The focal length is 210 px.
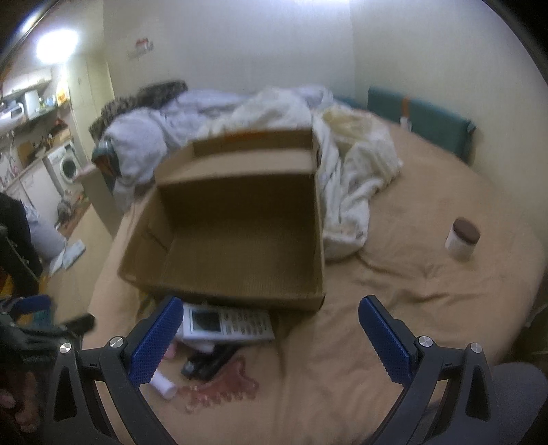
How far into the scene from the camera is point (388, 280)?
30.3 centimetres

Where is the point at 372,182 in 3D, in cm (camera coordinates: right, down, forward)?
(24.2, -13.3, 45.6)

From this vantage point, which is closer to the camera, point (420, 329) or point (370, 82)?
point (420, 329)

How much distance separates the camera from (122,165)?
0.492m

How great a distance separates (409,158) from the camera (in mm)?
646

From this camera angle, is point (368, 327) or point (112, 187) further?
point (112, 187)

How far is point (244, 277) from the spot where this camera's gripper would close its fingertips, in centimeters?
21.1

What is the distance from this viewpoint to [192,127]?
0.766 metres

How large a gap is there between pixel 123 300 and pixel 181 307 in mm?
319

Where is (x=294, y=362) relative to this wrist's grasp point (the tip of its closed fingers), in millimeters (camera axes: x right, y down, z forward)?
(26, 123, 104)

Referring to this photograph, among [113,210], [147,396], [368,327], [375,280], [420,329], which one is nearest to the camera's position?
[368,327]

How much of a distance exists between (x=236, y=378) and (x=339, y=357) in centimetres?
13.4

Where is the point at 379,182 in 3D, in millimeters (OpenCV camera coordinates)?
(267, -138, 466)

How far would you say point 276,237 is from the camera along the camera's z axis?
0.371m

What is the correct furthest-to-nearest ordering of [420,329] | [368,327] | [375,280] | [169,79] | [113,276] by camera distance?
[169,79] > [113,276] > [375,280] > [420,329] > [368,327]

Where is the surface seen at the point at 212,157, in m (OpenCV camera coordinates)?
(-0.140, -0.185, 0.450)

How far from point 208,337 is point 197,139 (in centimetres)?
44.5

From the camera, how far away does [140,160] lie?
1.702 ft

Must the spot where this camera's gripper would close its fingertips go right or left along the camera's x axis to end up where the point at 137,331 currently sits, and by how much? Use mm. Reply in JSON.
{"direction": "left", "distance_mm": 59}

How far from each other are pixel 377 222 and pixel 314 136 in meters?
0.215

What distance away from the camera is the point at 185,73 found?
3.946 feet

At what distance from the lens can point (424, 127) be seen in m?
0.845

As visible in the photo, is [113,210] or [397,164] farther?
[113,210]

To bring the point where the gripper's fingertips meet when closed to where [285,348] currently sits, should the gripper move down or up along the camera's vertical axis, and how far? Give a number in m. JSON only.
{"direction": "down", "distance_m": 0.109}

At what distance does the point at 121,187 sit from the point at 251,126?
1.414 ft

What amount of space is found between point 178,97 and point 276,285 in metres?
1.055

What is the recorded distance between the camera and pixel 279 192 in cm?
33.8
